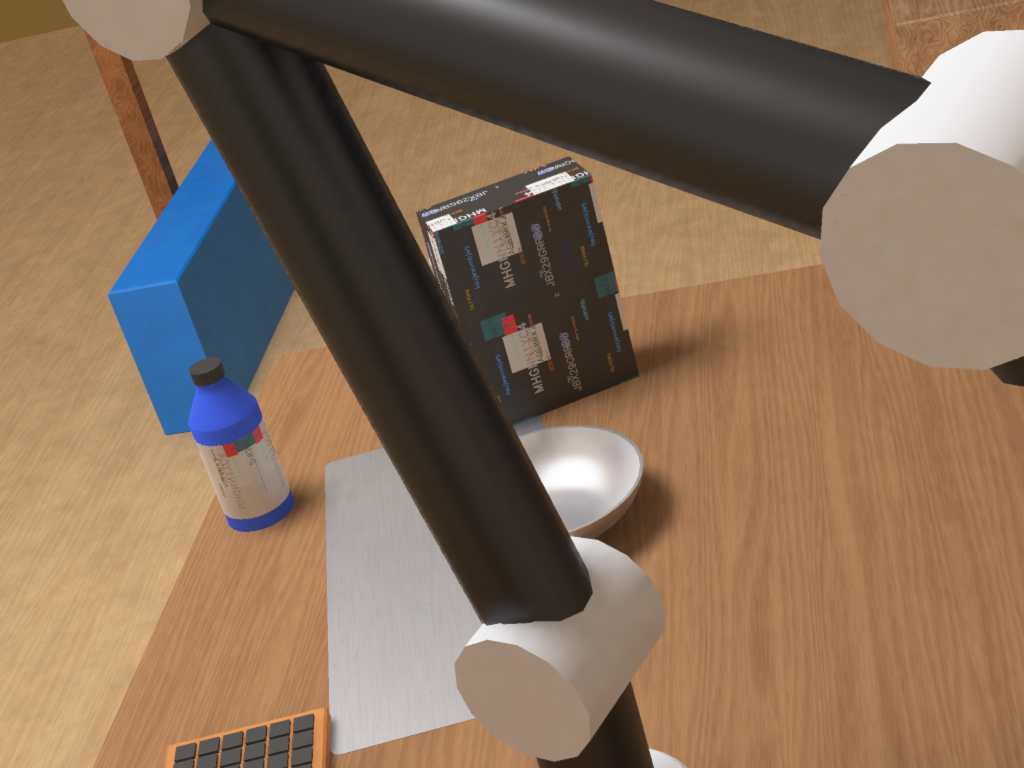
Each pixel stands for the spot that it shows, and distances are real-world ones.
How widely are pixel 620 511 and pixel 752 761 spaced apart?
0.29 metres

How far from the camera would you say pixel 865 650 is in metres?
1.20

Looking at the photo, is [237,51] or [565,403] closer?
[237,51]

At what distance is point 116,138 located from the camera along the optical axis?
478.4 cm

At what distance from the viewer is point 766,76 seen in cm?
63.6

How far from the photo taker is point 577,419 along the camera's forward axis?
5.164 feet

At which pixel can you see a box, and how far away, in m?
(533, 287), 1.536 m

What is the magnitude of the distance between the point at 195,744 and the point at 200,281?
1858 millimetres

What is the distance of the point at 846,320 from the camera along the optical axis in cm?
161.2

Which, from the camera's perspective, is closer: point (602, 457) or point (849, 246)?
point (849, 246)

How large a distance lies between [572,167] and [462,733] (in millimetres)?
567

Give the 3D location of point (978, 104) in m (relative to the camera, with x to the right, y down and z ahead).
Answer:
(0.167, -0.100, 0.581)

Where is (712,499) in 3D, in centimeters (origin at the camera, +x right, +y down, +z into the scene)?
(17.3, 10.0, 140.6)

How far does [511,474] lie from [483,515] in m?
0.03

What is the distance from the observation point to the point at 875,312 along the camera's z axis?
2.009ft

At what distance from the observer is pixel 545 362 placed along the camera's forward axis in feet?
5.16

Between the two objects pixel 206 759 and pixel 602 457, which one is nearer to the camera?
pixel 206 759

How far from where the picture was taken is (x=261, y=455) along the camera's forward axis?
4.972 ft
